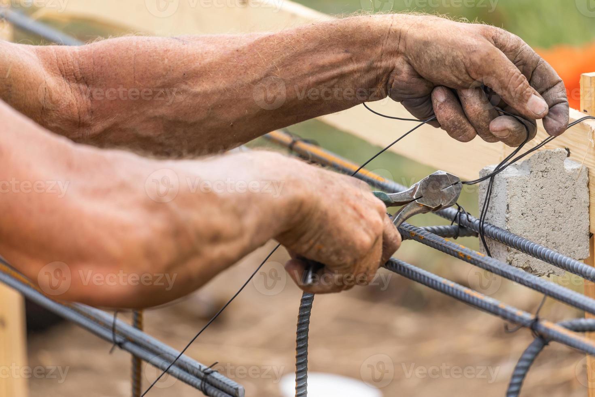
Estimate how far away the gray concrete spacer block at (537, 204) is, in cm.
274.5
